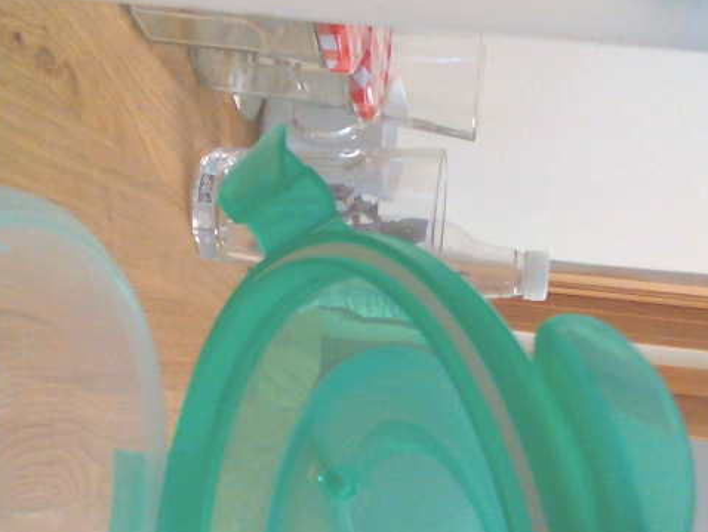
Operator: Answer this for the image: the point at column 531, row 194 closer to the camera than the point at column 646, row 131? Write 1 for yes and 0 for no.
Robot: 0
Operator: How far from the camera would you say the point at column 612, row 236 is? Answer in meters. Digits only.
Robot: 1.065
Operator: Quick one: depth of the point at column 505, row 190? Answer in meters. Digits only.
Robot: 0.958
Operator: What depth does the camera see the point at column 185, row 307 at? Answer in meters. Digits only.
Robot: 0.490
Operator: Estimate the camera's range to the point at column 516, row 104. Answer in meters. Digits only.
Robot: 0.769
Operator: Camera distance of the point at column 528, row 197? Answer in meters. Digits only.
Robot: 0.971
